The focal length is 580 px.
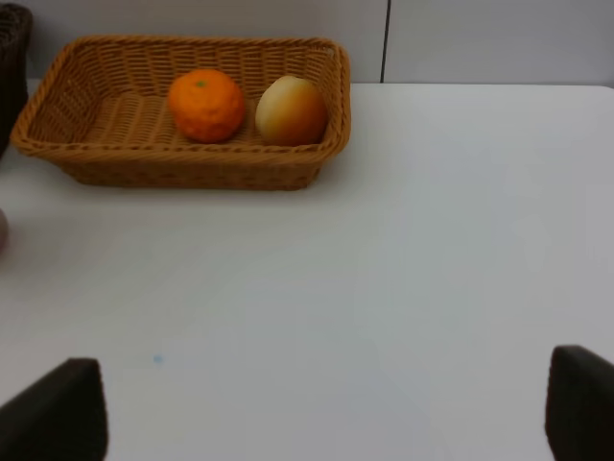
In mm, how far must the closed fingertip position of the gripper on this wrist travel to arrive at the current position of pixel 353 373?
311

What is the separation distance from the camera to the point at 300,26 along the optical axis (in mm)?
643

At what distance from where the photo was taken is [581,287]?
1.554ft

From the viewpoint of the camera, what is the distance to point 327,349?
43.6 centimetres

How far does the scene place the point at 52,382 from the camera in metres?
0.104

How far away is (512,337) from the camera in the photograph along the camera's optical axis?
17.38 inches

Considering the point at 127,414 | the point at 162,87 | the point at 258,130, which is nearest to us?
the point at 127,414

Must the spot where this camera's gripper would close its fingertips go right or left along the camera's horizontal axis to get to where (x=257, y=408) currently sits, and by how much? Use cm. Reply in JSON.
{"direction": "left", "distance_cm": 3.8}

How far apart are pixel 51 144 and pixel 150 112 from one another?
152 millimetres

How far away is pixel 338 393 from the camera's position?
41.1 cm

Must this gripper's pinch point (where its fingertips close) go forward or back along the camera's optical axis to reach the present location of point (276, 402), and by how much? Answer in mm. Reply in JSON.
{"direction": "forward", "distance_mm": 286}

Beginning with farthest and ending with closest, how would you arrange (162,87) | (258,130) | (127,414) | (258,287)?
(162,87) > (258,130) > (258,287) > (127,414)

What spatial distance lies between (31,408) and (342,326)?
365 mm

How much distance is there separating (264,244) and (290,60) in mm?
237

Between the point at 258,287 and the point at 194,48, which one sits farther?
the point at 194,48

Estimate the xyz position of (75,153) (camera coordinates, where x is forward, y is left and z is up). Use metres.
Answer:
(0.493, 0.195, 0.069)

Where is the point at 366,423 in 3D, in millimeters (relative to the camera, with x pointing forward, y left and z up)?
(395, -41, -128)

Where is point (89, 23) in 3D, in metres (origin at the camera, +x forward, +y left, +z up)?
(0.651, 0.241, 0.235)

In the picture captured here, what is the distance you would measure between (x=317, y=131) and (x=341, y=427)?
27.8 cm

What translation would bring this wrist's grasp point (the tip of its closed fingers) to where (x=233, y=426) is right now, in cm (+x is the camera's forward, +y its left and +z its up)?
(27.5, 5.3, -10.0)

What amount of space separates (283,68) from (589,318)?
39.6cm

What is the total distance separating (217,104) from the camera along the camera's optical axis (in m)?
0.559

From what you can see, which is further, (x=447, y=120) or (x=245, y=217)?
(x=447, y=120)

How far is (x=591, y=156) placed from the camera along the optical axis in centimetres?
59.1

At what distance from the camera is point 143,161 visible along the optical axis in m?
0.497

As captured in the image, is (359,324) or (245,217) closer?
(359,324)

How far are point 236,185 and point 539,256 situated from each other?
279mm
